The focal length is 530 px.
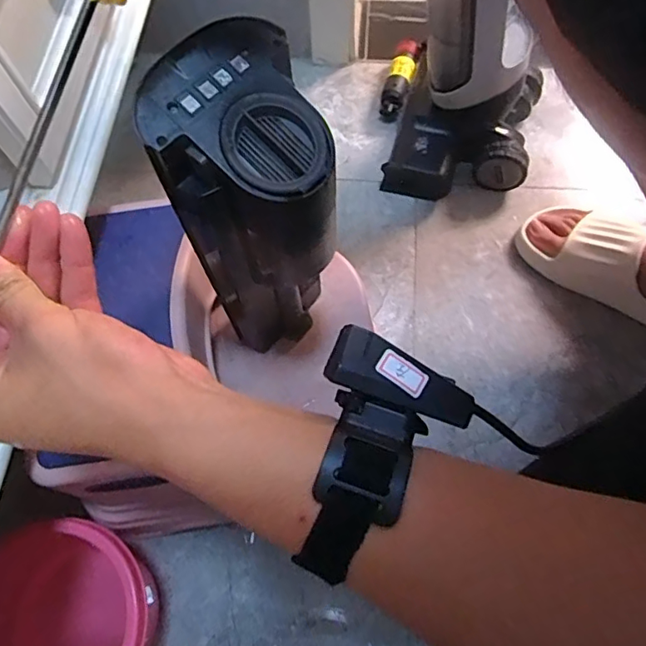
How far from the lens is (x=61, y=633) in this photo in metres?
0.530

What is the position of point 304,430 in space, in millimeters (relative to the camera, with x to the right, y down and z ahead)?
(-8, 47, 230)

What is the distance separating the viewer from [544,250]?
71.2cm

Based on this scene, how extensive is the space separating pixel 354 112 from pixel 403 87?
0.085 meters

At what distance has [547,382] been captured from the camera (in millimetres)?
661

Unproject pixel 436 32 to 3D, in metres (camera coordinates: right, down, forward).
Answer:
(0.135, -0.346, 0.625)

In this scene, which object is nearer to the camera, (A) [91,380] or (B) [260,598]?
(A) [91,380]

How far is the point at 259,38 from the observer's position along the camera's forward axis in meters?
0.316

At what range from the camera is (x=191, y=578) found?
58.1 cm

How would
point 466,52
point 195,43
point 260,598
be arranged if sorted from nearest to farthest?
point 195,43
point 260,598
point 466,52

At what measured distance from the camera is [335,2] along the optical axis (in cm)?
115.4

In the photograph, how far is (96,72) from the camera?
18.84 inches

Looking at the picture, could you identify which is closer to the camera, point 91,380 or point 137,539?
point 91,380

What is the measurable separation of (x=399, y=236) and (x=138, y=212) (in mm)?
388

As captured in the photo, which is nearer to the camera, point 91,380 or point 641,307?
point 91,380

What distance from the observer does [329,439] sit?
225 mm

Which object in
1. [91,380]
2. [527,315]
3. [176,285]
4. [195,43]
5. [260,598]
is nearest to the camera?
[91,380]

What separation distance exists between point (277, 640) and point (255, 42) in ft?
1.798

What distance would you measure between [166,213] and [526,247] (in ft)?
1.627

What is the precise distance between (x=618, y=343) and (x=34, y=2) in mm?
737

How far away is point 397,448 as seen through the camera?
22.4 cm

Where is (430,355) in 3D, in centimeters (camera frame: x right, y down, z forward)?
(14.2, 4.3, 69.3)

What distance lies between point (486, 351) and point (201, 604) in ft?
1.474
